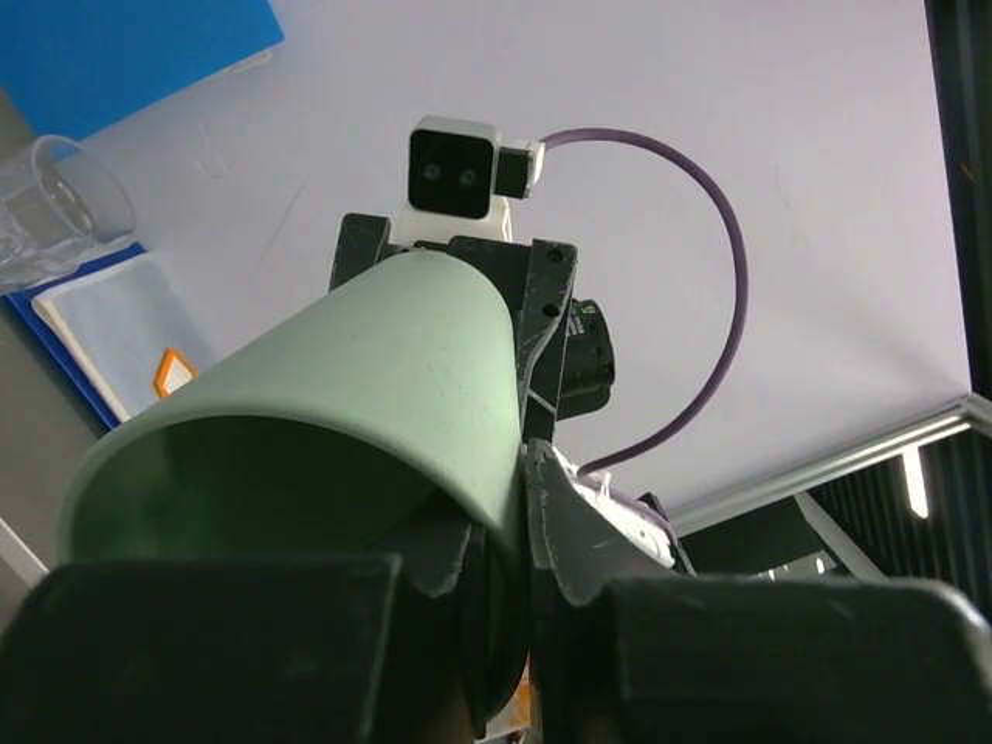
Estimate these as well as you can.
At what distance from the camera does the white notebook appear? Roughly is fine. around 24 in
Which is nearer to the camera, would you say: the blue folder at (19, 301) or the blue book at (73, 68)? the blue folder
